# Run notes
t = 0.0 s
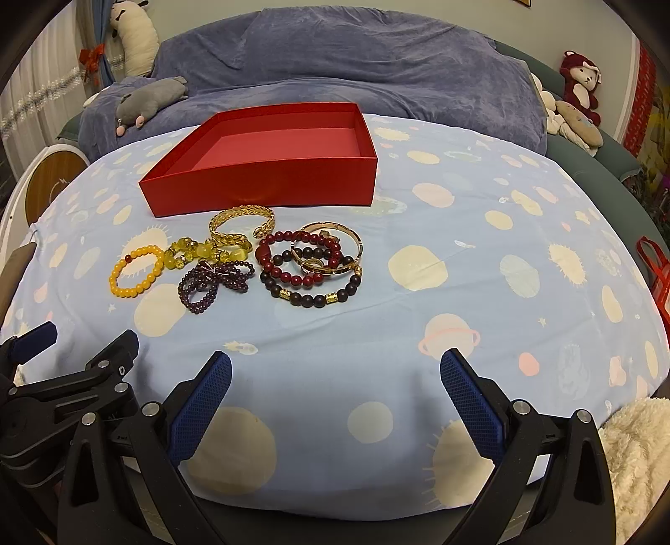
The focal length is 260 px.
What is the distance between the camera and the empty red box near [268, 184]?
21.8 centimeters
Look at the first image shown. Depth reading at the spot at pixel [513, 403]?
6.5 centimeters
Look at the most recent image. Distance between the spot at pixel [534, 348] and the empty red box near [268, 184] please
25.9 centimeters
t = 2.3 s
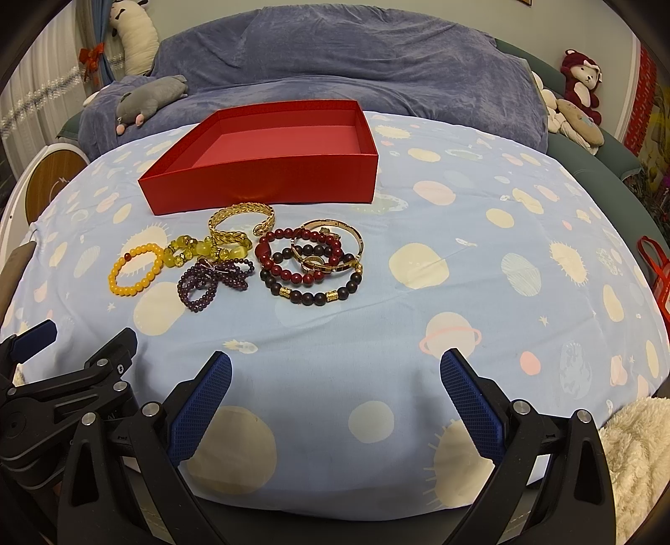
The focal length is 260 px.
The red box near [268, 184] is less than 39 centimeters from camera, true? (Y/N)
Y
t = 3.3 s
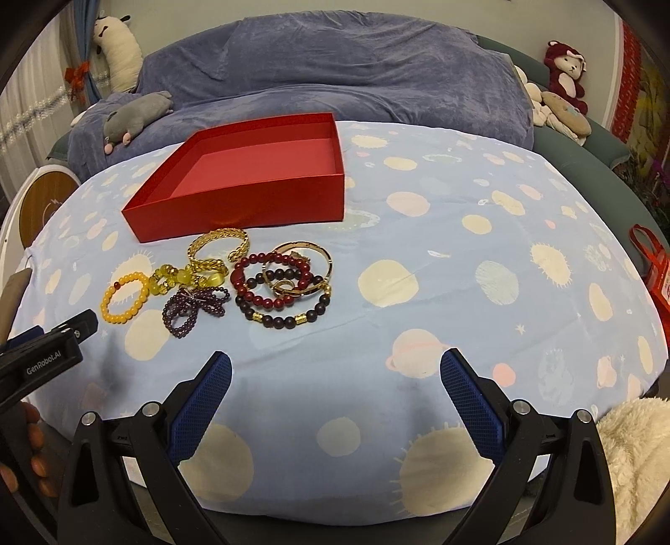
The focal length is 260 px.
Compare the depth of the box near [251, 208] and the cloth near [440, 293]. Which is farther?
The box
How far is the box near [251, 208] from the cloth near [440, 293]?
18.0 centimeters
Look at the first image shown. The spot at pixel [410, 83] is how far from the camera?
93.4 centimeters
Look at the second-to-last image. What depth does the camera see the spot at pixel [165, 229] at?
21.7 centimeters
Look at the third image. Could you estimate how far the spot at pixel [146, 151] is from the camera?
76.8 centimeters
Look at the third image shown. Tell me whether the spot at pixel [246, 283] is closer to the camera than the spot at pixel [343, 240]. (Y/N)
Y
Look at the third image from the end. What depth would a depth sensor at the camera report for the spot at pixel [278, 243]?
21.0 centimeters
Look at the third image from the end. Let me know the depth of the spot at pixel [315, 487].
10.2 centimeters
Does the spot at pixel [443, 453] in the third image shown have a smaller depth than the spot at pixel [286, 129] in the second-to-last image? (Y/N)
Y
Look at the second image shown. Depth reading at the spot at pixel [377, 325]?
16.0 centimeters
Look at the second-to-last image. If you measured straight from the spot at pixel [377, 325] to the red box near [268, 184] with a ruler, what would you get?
15.5 centimeters
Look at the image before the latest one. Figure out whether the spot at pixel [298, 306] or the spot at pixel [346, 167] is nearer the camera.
The spot at pixel [298, 306]
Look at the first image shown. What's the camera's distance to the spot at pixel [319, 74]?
95.1 centimeters
